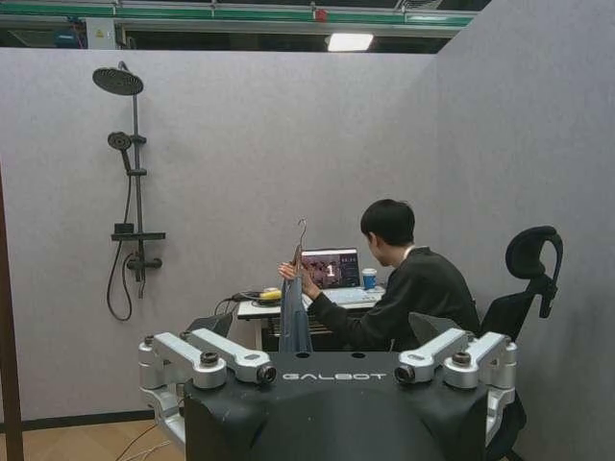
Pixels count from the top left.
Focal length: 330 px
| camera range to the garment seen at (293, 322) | 1.03 meters |
